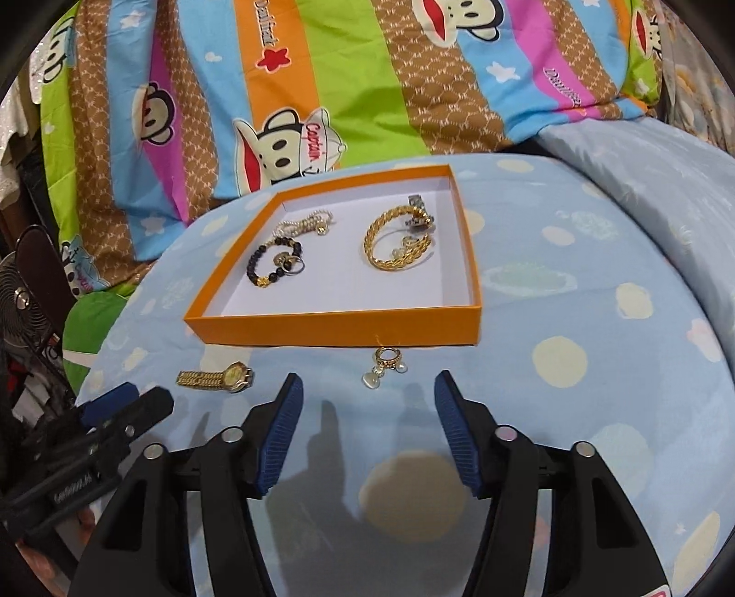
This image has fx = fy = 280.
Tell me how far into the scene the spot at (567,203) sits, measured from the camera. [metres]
0.230 m
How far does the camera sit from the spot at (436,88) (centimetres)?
37.5 cm
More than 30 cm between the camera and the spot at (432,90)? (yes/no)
Yes
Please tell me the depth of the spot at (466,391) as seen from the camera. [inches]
5.5 in
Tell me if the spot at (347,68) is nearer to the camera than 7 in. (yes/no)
No
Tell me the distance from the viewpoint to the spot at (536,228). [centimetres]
21.3 cm
